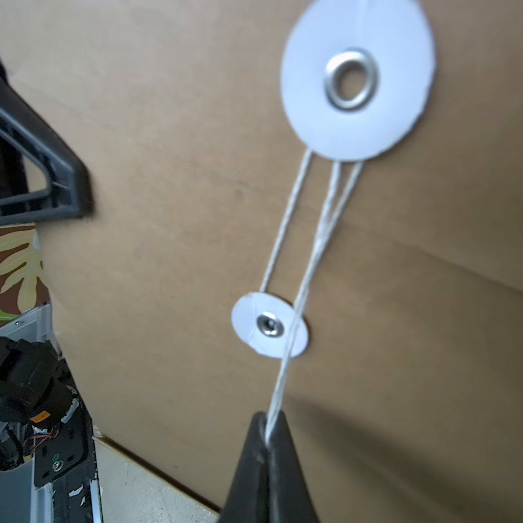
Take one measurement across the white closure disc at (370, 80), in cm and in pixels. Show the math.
Real size ≈ 2.5 cm
Edge pixels: (281, 80), (432, 80)
Size in pixels = 432 − 281 = 151 px
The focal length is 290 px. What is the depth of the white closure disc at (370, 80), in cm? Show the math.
Depth = focal length × real size / size in pixels = 290 × 2.5 / 151 = 4.8 cm
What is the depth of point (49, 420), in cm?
45.8
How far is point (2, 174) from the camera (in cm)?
12.4
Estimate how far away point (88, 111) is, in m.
0.083
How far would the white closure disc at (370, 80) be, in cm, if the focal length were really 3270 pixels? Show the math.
Depth = focal length × real size / size in pixels = 3270 × 2.5 / 151 = 54.1 cm
